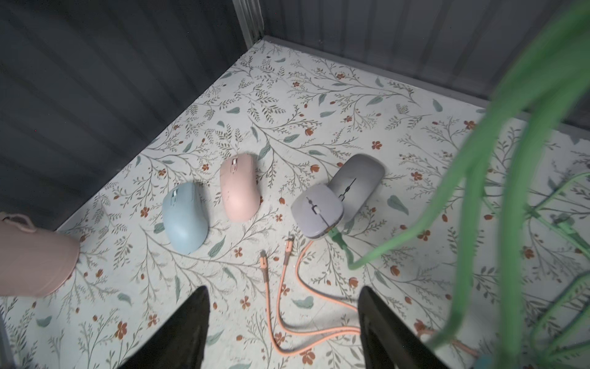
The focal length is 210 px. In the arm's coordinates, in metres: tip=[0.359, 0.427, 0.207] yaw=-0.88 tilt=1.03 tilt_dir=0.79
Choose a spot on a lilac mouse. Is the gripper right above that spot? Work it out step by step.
Lilac mouse: at (316, 211)
Spot straight below the gripper: (312, 312)
Gap right in the image ~ 0.013 m
Gap up in the image ~ 0.106 m
Image right, in the arm's axes = (cos(yaw), sin(yaw)) = (cos(-0.88), sin(-0.88)) = (0.637, -0.771)
Image up, in the arm's axes = (-sin(yaw), cos(yaw)) = (0.771, 0.637)
Move = gap right * image right + gap up * image up = 0.013 * (0.637, -0.771) + 0.106 * (0.771, 0.637) = (0.090, 0.057) m
New position = tip + move = (0.359, 0.427) + (0.090, 0.057) = (0.449, 0.484) m
Distance to move = sqrt(0.090**2 + 0.057**2) = 0.107 m
Lined up (within 0.02 m)? 0.107 >= 0.02, so no
